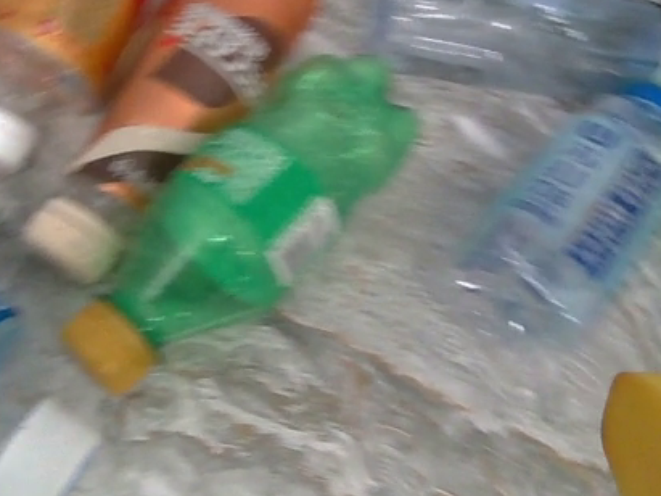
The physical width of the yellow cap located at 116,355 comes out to 2 cm.
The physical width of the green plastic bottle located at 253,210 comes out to 5 cm.
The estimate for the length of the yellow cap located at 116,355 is 3 cm.
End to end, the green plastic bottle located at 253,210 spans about 16 cm.
